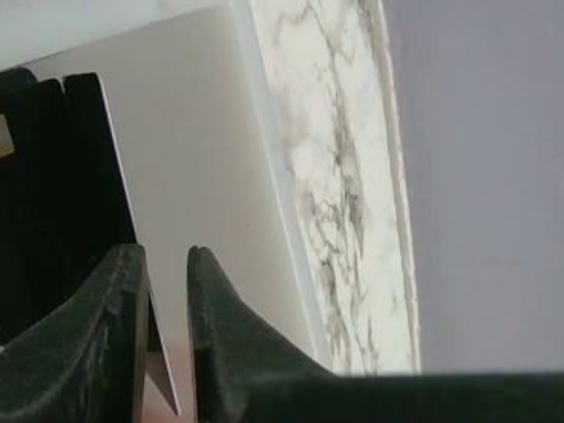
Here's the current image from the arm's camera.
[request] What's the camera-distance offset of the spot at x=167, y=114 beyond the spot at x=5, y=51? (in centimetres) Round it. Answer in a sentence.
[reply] Relative to the camera, the spot at x=167, y=114 is deeper than the spot at x=5, y=51 by 8 cm.
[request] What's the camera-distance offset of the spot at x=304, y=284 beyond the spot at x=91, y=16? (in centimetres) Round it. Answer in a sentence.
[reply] Relative to the camera, the spot at x=304, y=284 is deeper than the spot at x=91, y=16 by 7 cm.
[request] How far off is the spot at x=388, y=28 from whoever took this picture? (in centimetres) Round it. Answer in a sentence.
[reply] From the viewpoint of this photo, the spot at x=388, y=28 is 51 cm away.
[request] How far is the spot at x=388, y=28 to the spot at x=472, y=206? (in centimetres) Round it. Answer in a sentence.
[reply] Measured point to point, the spot at x=388, y=28 and the spot at x=472, y=206 are 15 cm apart.
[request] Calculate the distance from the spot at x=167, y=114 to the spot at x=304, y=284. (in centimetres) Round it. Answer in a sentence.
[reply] The distance of the spot at x=167, y=114 from the spot at x=304, y=284 is about 6 cm.
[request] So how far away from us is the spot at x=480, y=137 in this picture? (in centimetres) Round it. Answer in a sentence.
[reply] The image puts the spot at x=480, y=137 at a depth of 50 cm.
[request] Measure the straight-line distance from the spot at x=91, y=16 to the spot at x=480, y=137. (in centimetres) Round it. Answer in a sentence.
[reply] The distance from the spot at x=91, y=16 to the spot at x=480, y=137 is 42 cm.
